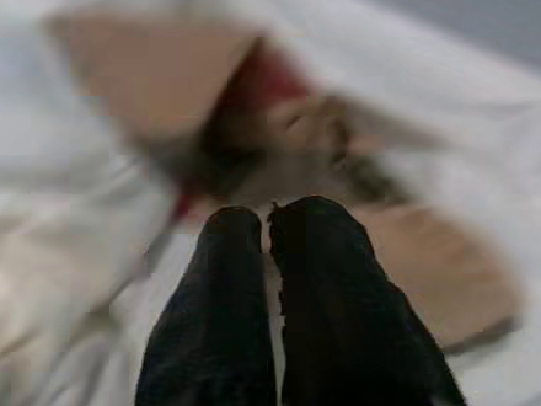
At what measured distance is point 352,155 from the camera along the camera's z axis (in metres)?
0.18

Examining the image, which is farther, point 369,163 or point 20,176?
point 369,163

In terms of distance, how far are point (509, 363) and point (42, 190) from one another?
0.16 meters

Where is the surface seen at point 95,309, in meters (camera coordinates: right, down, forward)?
(-0.045, 0.027, 0.125)

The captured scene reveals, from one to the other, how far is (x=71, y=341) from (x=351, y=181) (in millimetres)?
100

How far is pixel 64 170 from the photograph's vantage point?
116 mm

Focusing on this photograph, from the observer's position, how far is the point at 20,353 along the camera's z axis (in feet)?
0.38

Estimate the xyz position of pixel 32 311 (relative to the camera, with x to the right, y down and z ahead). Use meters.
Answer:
(-0.058, 0.027, 0.118)

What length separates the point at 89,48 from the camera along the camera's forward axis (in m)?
0.12

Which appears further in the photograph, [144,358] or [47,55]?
[47,55]

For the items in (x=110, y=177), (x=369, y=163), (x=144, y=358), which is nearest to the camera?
(x=144, y=358)

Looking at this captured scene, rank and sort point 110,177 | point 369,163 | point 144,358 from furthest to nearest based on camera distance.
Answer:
point 369,163, point 110,177, point 144,358

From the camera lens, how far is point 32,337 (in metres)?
0.12

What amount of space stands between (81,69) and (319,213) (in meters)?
0.07

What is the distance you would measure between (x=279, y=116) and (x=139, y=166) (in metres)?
0.05

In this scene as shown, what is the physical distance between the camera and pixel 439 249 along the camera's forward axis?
0.16m

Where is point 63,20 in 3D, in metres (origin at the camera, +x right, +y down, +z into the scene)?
(-0.055, -0.048, 0.123)

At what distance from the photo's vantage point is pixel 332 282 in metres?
0.07

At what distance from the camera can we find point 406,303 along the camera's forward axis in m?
0.07

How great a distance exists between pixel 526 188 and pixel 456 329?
0.10m

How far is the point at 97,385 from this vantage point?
12.0cm

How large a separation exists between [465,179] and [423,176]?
1.9 centimetres
